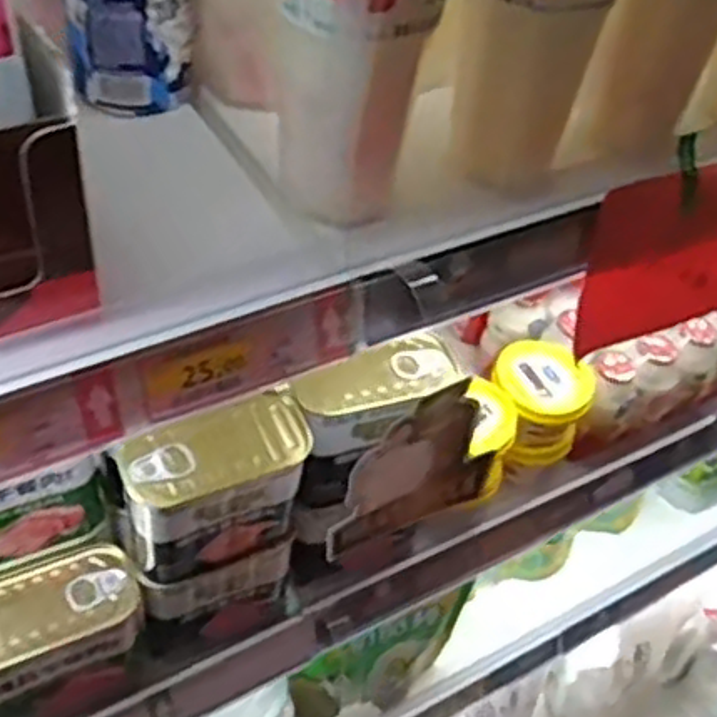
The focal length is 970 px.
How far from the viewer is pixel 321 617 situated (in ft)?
2.145

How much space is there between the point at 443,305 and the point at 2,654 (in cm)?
29.9

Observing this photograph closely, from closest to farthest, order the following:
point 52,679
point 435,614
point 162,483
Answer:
point 162,483, point 52,679, point 435,614

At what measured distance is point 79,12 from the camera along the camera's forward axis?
0.461 metres

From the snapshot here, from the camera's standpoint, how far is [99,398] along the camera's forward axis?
1.269 ft

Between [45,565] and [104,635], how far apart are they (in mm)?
53

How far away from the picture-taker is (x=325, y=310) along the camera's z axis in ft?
1.400

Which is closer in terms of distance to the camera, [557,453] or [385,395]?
[385,395]

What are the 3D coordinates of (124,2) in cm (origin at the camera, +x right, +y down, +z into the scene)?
(-11.1, -16.8, 45.1)

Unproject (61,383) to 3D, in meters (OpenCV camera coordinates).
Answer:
(-0.115, 0.010, 0.378)

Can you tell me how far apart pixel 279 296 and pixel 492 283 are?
0.107 meters

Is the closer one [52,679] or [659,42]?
[659,42]

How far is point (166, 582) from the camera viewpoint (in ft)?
1.830

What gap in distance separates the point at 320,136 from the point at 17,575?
12.30 inches

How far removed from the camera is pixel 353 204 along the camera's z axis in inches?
17.11

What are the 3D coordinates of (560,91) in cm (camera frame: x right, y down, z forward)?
(10.0, -13.2, 47.1)

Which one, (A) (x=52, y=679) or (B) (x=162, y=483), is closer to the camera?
(B) (x=162, y=483)

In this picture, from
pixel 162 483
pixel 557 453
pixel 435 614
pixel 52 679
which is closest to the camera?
pixel 162 483

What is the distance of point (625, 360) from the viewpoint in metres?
0.708

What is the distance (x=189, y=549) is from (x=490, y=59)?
1.002 feet

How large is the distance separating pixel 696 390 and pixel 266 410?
0.391 metres

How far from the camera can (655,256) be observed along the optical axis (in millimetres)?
523

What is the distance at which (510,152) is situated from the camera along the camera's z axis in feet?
1.564
